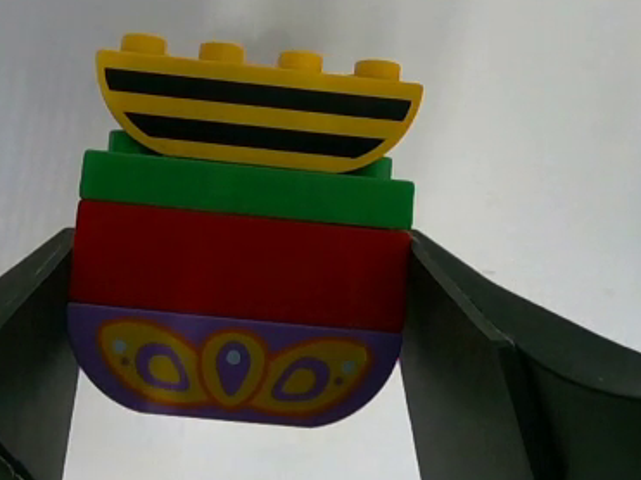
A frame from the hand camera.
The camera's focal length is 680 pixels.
Give me the range from the camera to the green brick @ (120, 175). In cm, please. A rough figure will do.
12 centimetres
How far left/right must the TCP travel to sit in line with the green brick @ (120, 175) in cm? A rough figure will do.
2 centimetres to the left
